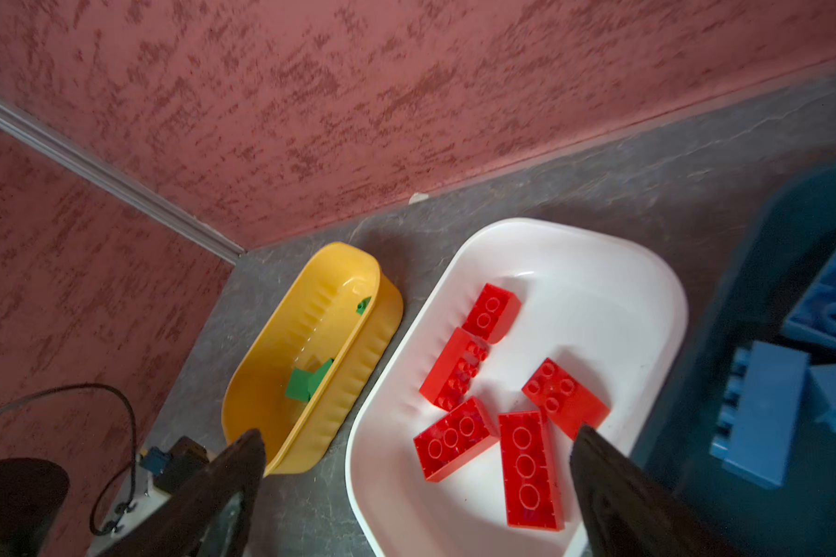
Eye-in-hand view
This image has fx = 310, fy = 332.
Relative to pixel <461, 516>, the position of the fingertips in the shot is higher.
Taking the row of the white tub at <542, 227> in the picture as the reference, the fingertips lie below it.
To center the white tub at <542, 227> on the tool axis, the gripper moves 10.3 centimeters to the right and 0.6 centimeters up.
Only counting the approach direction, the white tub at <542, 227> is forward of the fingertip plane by 16.8 centimeters.
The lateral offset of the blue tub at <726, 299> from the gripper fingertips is 16.0 centimeters to the right.
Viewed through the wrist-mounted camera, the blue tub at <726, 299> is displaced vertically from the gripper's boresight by 0.4 centimeters up.
